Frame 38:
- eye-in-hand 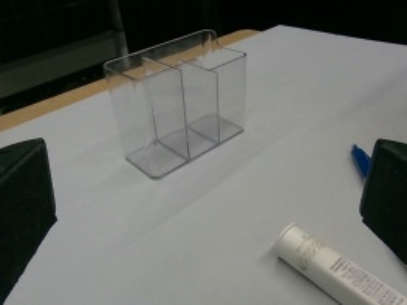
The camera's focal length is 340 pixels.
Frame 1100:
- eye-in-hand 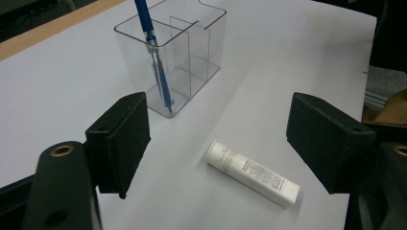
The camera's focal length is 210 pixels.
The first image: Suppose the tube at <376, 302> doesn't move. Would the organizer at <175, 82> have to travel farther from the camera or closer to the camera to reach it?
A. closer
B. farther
A.
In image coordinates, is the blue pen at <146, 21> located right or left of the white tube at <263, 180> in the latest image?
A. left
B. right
A.
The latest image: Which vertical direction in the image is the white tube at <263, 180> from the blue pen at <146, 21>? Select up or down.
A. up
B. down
B.
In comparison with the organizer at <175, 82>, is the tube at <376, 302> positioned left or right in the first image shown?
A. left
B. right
B.
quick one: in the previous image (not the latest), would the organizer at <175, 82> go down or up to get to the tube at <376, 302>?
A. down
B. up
A.
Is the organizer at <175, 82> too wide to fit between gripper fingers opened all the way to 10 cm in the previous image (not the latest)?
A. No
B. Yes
B.
